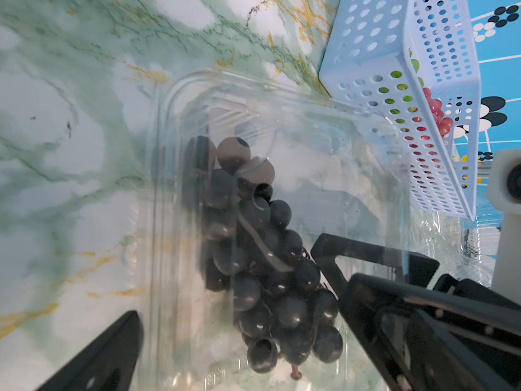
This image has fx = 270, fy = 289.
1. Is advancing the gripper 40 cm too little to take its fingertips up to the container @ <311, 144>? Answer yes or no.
no
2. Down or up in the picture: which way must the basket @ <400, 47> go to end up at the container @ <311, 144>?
down
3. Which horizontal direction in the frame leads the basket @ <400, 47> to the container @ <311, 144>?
left
